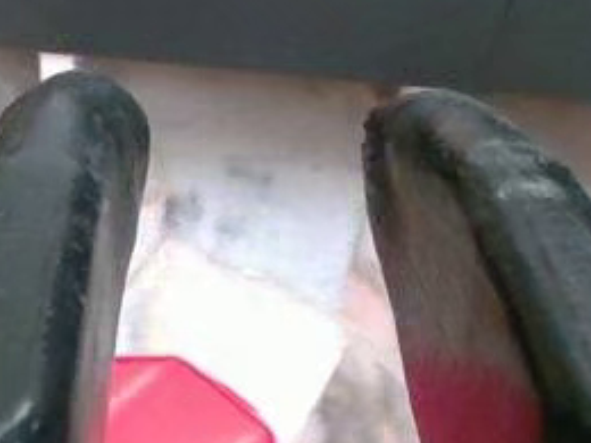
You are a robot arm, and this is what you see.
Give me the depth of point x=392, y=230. About 3.6 inches from the camera.
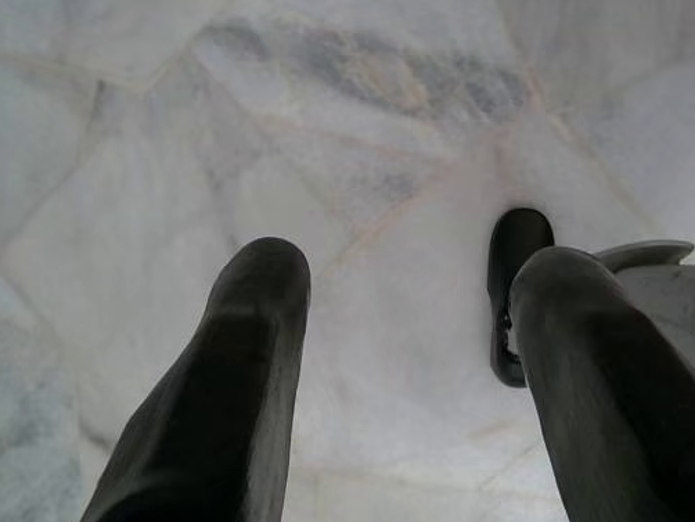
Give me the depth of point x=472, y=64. About 24.2 inches from the camera.
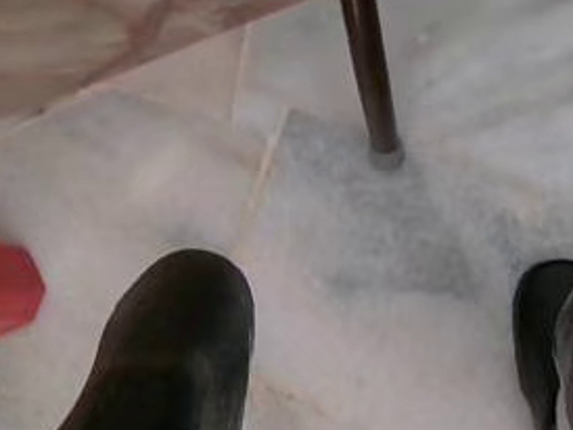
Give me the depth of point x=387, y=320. About 25.6 inches from the camera.
